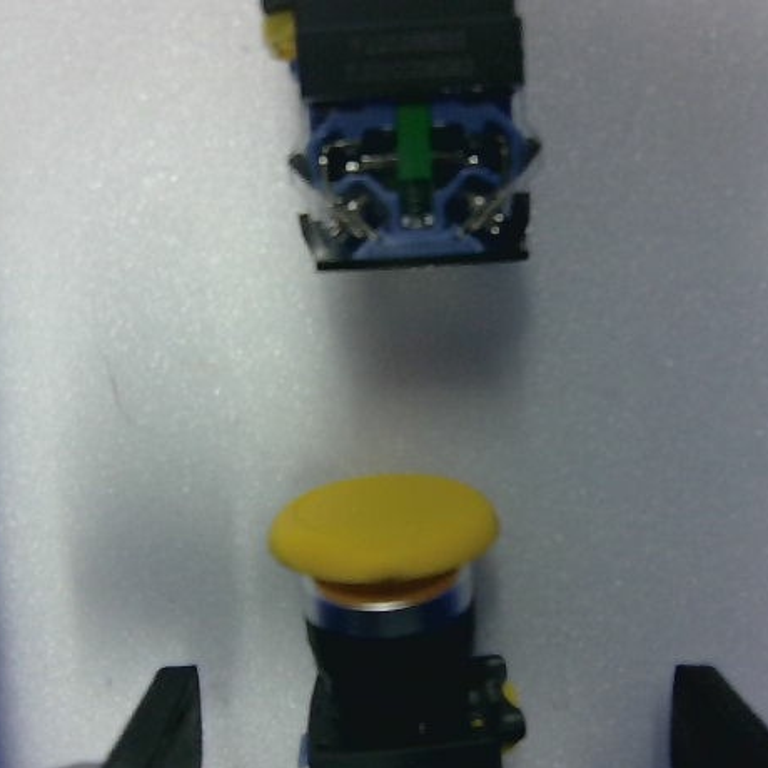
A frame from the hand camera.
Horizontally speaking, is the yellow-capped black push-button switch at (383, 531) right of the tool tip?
nope
